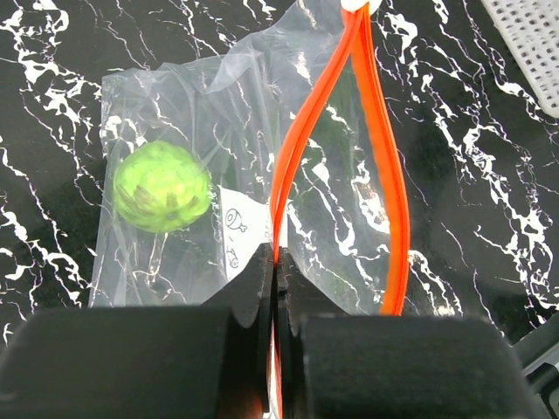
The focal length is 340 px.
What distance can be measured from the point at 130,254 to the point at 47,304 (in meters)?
0.08

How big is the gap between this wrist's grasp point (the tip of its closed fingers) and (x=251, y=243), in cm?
15.9

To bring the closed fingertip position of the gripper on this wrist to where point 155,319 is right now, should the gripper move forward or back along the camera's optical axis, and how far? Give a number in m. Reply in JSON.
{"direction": "back", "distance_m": 0.115}

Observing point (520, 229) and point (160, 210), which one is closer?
point (160, 210)

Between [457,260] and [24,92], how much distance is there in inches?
17.44

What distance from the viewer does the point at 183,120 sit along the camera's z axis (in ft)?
1.05

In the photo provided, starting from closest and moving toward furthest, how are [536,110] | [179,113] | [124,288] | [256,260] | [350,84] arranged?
[256,260], [124,288], [179,113], [350,84], [536,110]

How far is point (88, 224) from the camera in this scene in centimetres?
29.8

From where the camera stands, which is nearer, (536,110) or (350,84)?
(350,84)

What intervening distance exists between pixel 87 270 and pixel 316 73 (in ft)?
0.93

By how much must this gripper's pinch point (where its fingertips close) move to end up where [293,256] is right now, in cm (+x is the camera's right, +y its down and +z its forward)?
(1.4, 2.2, 17.4)

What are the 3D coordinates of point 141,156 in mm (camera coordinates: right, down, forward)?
(-126, -51, 307)

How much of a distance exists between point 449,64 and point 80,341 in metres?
0.43

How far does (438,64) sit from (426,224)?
0.18 meters

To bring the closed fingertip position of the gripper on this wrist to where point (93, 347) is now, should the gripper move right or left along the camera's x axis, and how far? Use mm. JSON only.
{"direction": "left", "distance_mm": 16}

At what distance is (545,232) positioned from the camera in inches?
14.47

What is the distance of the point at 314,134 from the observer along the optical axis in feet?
1.11

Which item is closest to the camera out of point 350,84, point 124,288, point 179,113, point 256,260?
point 256,260

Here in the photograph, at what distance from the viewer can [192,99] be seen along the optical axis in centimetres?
32.3

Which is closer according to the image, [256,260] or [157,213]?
[256,260]

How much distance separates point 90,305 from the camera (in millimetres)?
292

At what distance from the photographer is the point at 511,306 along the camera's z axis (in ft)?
1.16

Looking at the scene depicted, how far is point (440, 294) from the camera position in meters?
0.34

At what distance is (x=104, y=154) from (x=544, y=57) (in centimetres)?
47.4

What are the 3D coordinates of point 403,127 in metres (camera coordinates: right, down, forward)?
(0.128, -0.089, 0.354)

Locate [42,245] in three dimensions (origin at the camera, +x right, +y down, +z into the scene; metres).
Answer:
(-0.206, 0.029, 0.291)

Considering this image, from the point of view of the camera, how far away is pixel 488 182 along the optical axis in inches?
14.28
